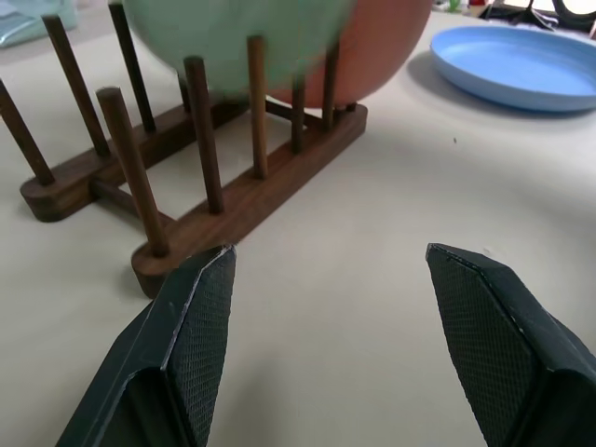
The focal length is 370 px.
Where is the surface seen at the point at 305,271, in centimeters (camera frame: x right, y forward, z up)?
(0.4, 19.5, -2.5)

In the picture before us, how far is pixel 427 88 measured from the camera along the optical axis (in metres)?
0.365

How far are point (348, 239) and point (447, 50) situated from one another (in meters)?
0.324

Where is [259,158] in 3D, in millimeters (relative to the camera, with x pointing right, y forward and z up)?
(-22, 206, 37)

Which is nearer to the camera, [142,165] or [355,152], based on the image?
[142,165]

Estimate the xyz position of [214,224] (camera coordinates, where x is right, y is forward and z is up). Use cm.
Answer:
(-4.2, 18.8, 0.0)

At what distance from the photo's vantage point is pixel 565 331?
0.063m

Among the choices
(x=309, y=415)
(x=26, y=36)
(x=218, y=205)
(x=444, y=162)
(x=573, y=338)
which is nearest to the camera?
(x=573, y=338)

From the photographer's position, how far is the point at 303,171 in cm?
23.4

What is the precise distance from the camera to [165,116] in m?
0.270

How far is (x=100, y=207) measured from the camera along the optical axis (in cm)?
22.8

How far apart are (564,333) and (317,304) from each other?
0.400 ft

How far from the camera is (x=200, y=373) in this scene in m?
0.071

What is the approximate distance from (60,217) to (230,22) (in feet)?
0.489

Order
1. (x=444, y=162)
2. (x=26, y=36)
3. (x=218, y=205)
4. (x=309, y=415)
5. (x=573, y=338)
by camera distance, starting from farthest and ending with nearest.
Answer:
1. (x=26, y=36)
2. (x=444, y=162)
3. (x=218, y=205)
4. (x=309, y=415)
5. (x=573, y=338)

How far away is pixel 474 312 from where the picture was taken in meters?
0.077

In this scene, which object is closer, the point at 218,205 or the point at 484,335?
the point at 484,335

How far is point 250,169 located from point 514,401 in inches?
7.17

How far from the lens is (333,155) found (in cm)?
26.8

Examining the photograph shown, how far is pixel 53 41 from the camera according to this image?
188mm

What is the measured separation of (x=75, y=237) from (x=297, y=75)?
154mm

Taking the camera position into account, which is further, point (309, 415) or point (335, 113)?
point (335, 113)

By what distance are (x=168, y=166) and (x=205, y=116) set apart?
4.28 inches
